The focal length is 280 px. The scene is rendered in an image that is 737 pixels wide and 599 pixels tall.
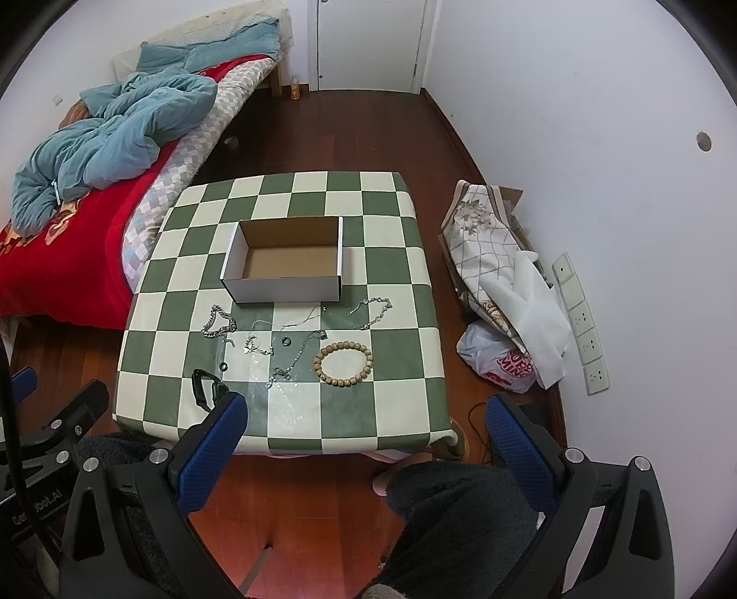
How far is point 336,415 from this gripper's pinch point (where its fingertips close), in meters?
0.272

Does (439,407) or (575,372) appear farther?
(575,372)

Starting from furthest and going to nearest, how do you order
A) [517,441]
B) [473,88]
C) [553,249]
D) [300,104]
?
1. [300,104]
2. [473,88]
3. [553,249]
4. [517,441]

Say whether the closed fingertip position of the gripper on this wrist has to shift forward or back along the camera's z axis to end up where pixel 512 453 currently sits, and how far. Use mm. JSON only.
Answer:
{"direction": "back", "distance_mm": 48}

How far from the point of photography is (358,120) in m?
1.578

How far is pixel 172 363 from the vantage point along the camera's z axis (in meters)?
0.383

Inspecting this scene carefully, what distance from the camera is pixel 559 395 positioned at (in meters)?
0.767

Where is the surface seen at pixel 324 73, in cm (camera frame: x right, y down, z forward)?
(-34.4, -196.2, 169.7)

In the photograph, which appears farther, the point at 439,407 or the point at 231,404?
the point at 439,407

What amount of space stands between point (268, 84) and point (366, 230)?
2.279 meters

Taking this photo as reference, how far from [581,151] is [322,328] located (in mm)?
893

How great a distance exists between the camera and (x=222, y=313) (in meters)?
0.428

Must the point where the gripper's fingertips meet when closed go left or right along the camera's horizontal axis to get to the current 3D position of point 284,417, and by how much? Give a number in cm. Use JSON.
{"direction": "left", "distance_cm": 11.6}

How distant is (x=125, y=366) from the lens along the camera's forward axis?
36.7 centimetres

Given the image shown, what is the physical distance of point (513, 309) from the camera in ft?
2.201

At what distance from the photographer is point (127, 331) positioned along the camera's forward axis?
0.395 metres

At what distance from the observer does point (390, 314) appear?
452 mm

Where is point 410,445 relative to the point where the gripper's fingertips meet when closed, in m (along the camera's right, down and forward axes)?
(0.061, 0.151, 0.240)

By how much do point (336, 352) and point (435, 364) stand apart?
150 mm

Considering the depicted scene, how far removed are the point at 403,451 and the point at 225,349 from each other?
0.316 m

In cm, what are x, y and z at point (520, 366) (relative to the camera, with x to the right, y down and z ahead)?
(42.2, 14.7, 68.9)

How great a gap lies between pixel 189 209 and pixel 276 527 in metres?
0.877

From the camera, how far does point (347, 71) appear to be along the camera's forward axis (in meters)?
1.696

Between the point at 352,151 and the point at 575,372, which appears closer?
the point at 575,372

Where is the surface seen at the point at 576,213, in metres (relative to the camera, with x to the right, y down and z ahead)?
(0.645, -0.307, 0.656)

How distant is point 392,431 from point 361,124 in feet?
5.996

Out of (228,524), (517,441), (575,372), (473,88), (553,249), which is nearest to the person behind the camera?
(517,441)
